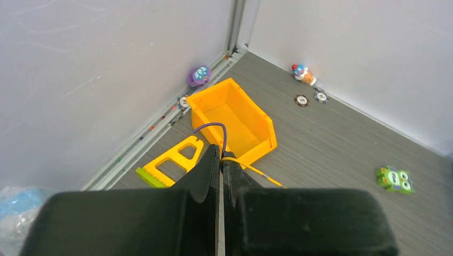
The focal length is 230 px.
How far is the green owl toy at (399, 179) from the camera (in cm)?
48.0
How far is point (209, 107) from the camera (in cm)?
54.5
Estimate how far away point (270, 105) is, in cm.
59.6
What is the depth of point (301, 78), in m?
0.637
